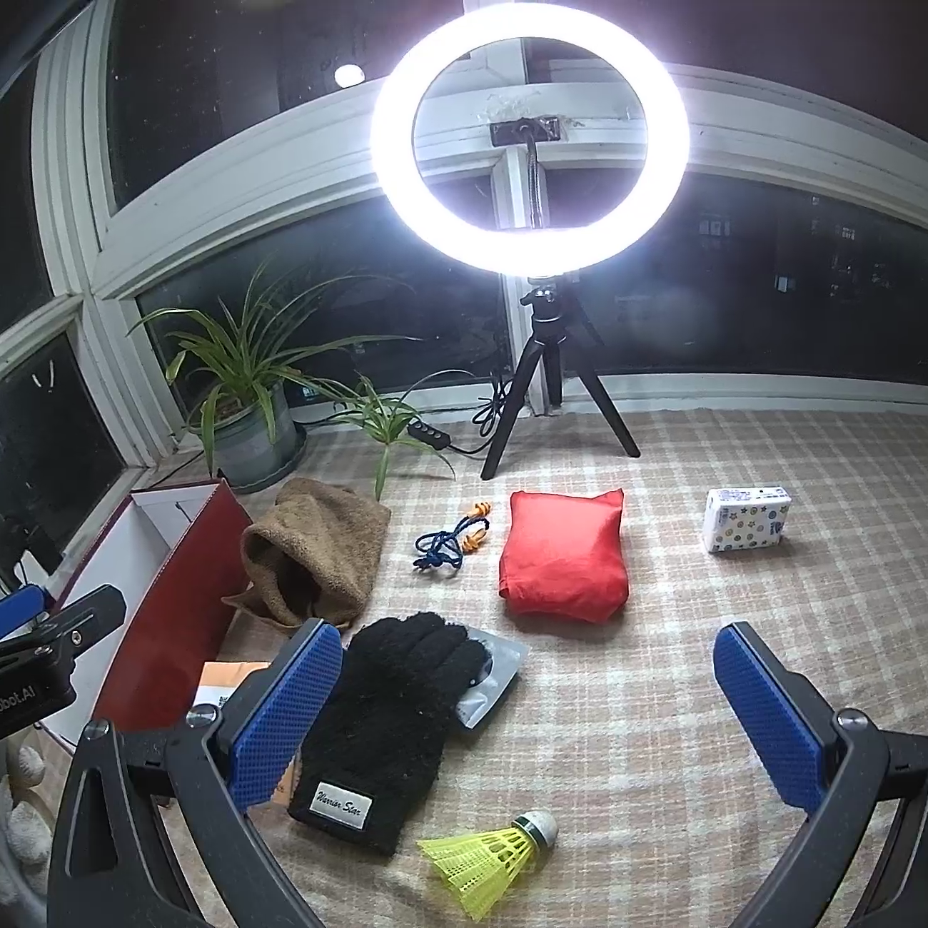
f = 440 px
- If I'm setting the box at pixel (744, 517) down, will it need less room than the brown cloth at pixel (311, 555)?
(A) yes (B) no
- A
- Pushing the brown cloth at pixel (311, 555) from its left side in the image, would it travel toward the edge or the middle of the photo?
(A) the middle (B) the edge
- A
